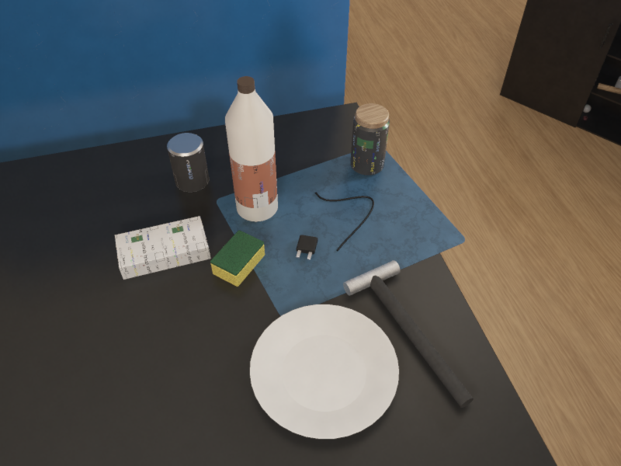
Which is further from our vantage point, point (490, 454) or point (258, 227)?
point (258, 227)

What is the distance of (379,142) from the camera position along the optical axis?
124.3 centimetres

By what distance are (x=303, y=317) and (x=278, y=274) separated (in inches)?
4.72

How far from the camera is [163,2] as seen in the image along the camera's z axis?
1303 millimetres

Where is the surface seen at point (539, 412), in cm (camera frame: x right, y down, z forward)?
(74.3, 58.4, 191.4)

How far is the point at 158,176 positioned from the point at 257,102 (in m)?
0.382

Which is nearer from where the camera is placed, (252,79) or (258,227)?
(252,79)

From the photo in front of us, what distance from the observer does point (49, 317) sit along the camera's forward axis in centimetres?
106.5

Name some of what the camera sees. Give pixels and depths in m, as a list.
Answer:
- jar (369,139): 1.231 m
- box (161,247): 1.127 m
- plate (324,371): 0.991 m

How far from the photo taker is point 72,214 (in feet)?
4.046

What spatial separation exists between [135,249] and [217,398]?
34.1cm

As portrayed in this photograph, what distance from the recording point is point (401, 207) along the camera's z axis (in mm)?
1249

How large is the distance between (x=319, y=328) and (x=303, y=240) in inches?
7.95

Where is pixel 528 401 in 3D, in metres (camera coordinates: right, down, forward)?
(0.717, 0.556, 1.939)

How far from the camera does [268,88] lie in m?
1.545

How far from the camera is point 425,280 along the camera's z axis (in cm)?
112.3

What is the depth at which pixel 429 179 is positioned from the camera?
2638 mm

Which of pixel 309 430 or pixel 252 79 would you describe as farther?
pixel 252 79
